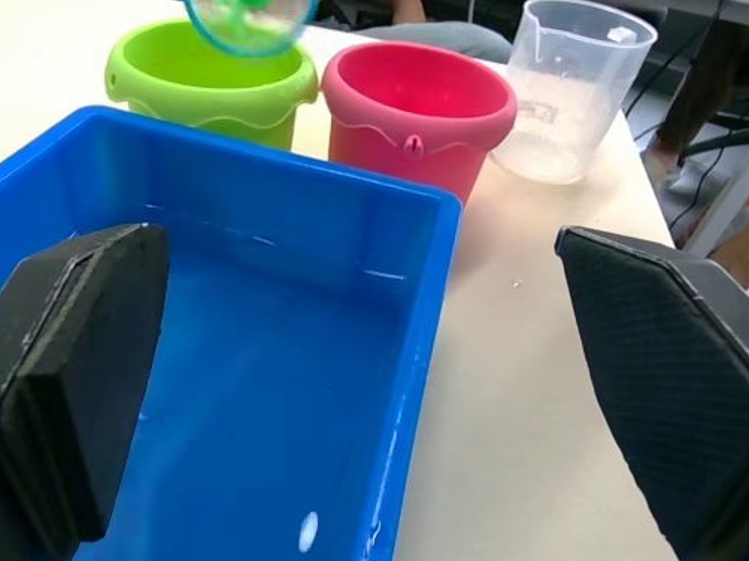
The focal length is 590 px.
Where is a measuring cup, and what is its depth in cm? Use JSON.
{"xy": [570, 90], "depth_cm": 40.6}
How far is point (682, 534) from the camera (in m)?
0.071
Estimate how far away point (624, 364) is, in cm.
8.0
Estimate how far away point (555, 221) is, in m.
0.415
